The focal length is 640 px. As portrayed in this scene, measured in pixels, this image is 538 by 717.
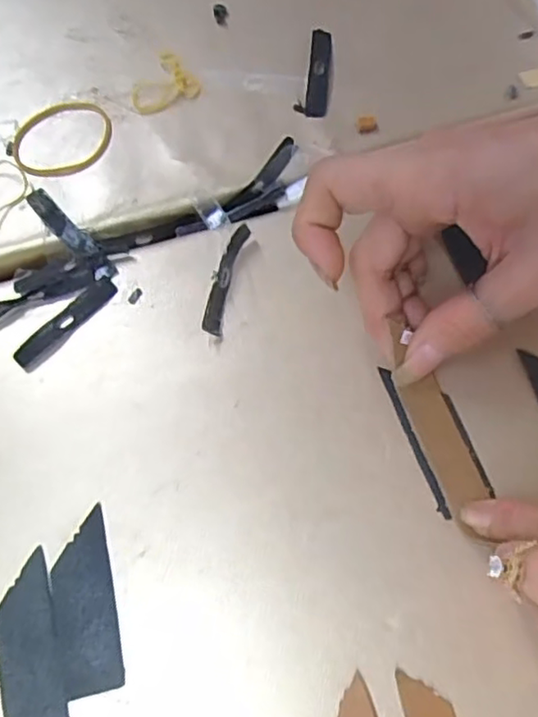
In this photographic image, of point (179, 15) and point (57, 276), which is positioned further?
point (179, 15)

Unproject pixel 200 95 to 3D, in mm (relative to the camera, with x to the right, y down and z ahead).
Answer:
(-34, -130, 323)

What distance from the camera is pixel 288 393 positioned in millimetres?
269

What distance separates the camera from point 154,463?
259mm

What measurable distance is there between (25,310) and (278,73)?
171 mm

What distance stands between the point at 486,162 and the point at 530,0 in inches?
7.10

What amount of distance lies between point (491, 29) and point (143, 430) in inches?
10.40

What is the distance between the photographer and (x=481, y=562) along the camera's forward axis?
0.24m

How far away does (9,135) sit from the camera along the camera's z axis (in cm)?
31.6

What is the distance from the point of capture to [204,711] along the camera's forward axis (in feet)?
0.74

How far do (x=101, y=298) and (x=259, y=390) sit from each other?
0.08m

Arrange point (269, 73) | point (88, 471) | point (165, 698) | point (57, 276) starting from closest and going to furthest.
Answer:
point (165, 698)
point (88, 471)
point (57, 276)
point (269, 73)

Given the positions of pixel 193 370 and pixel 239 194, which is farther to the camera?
pixel 239 194

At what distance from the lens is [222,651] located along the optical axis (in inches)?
9.11

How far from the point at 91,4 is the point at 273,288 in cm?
19.4

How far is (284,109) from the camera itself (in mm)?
319

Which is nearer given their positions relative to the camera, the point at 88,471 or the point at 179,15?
the point at 88,471

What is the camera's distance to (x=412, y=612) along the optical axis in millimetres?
234

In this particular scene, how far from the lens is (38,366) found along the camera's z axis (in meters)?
0.28

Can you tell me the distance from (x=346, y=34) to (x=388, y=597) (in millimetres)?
276

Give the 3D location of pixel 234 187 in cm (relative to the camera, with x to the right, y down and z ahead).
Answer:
(-1.6, -8.0, 30.5)

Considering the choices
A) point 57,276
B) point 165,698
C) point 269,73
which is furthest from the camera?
point 269,73

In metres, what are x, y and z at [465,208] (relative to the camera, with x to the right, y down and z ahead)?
(0.064, -0.049, 0.212)
